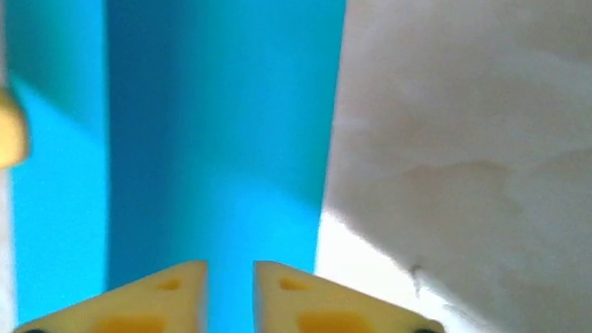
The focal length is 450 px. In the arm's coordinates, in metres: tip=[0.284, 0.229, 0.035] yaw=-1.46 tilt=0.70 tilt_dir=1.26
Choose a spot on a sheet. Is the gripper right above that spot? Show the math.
Sheet: at (219, 63)
Spot straight below the gripper: (294, 238)
Offset right in the image ≈ -0.022 m
Offset up in the image ≈ 0.044 m
Image right, in the arm's axes = (cos(yaw), sin(yaw)) = (cos(-1.46), sin(-1.46)) = (0.111, -0.994)
Image up, in the arm's axes = (-sin(yaw), cos(yaw)) = (0.994, 0.111)
Move = offset right × image right + offset up × image up = -0.022 × (0.111, -0.994) + 0.044 × (0.994, 0.111) = (0.041, 0.027) m
Target = tip + move = (0.284, 0.229) + (0.041, 0.027) = (0.325, 0.256) m
Distance to move = √(0.041² + 0.027²) = 0.049 m
Lined up (within 0.02 m)? 0.049 ≥ 0.02, so no
